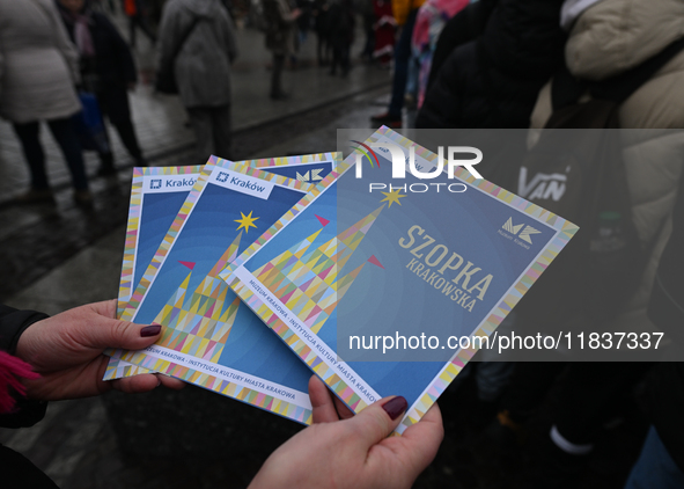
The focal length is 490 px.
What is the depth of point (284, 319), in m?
0.340
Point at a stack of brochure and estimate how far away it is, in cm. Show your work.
Pixel: (324, 274)
Opposite edges: (119, 287), (560, 249)
Span in the image = sqrt((560 - 119)^2 + (287 - 249)^2) = 443 px
True span: about 32.0 cm
Depth = focal length * true span / span in the image = 490 * 32.0 / 443 = 35.4 cm
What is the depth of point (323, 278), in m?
0.353
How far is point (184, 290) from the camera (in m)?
0.377
